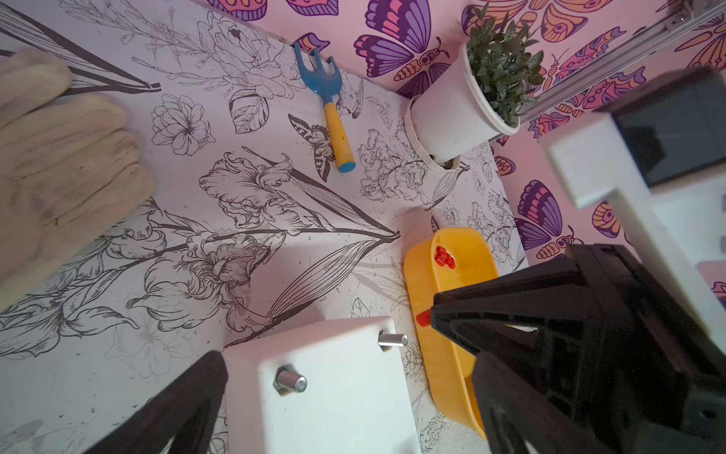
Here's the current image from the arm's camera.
estimated 3D distance, pixel <54, 397> to the small rake near <328, 102> = 0.382 m
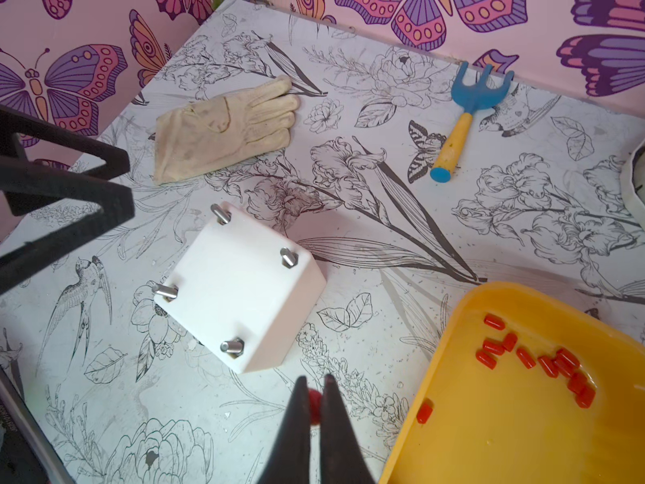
estimated 3D distance, the yellow handle near <461, 122> to the cream glove near <226, 125> = 0.348 m
